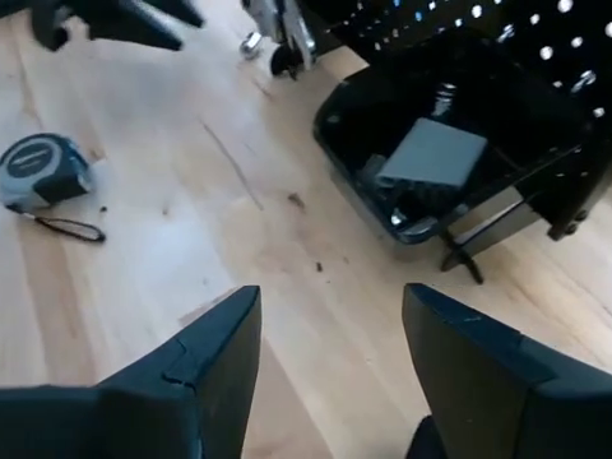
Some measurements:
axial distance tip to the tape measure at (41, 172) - 21.9 centimeters
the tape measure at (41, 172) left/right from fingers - left by 21.0 centimeters
